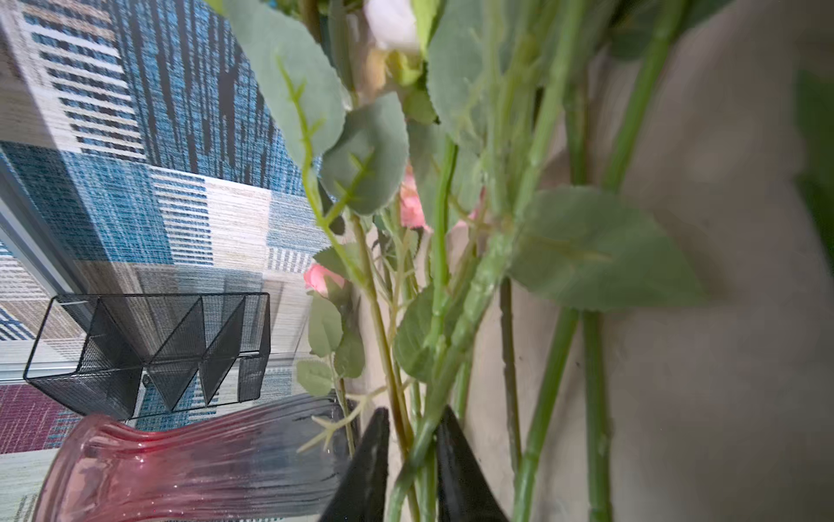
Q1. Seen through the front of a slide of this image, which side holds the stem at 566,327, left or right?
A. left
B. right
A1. B

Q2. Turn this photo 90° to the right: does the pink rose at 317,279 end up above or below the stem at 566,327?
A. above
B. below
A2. A

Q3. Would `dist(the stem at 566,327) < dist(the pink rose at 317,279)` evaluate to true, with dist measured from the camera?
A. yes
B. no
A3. A

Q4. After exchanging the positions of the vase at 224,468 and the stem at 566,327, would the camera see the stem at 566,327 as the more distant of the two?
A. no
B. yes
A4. B

